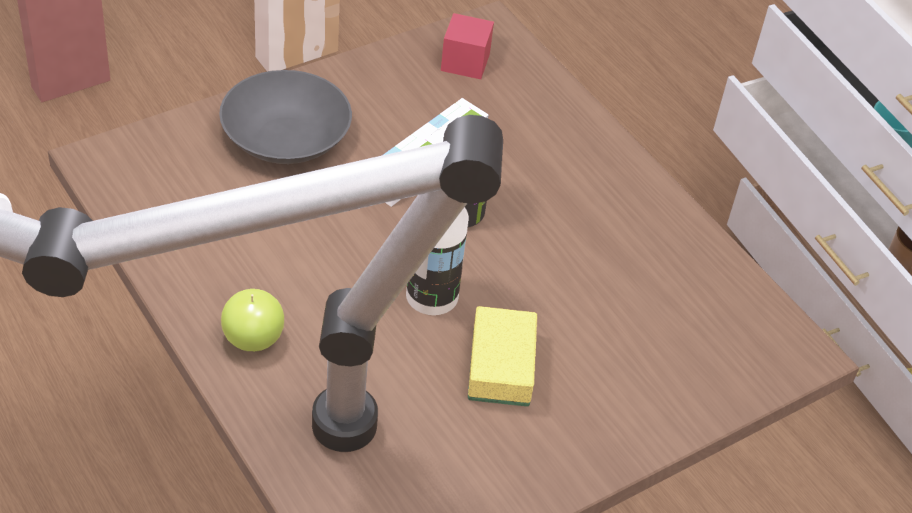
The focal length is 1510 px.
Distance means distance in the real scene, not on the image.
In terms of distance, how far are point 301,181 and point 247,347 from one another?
0.403 m

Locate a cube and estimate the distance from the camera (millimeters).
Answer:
(467, 45), 2016 millimeters

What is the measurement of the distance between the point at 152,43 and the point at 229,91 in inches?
60.76

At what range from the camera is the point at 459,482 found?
63.28 inches

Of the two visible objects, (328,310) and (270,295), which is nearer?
(328,310)

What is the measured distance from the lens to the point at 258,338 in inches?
65.53

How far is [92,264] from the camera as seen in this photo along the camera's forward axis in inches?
51.88

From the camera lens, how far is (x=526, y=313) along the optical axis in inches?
67.82

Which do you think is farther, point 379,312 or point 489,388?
point 489,388

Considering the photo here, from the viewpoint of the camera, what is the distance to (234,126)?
1920mm

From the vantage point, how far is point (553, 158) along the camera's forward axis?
1.959 metres

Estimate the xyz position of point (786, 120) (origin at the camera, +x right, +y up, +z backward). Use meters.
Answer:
(0.637, 0.263, -2.910)

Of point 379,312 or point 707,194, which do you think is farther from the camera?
point 707,194

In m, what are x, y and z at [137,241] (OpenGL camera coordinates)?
(-0.276, 0.013, -1.311)

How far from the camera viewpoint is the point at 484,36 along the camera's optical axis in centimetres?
202.6

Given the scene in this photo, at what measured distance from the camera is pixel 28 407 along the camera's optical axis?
2697mm

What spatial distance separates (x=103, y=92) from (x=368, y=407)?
1855mm

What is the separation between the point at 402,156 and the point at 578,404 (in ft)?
1.587
